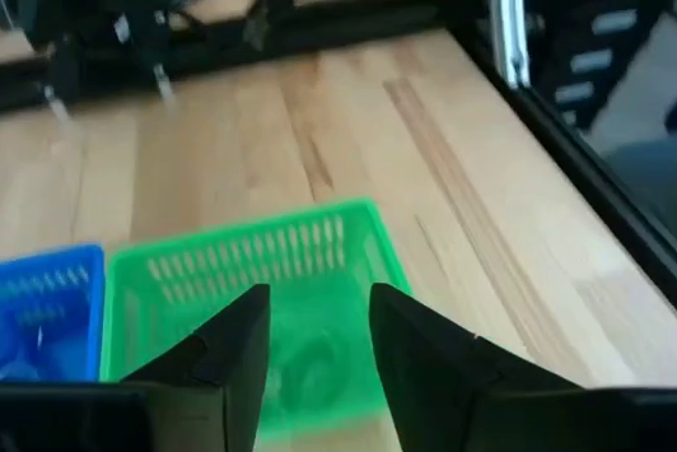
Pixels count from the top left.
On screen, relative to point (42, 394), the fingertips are higher.
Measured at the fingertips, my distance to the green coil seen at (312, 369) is 13.8cm.
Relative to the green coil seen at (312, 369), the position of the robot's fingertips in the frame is higher.
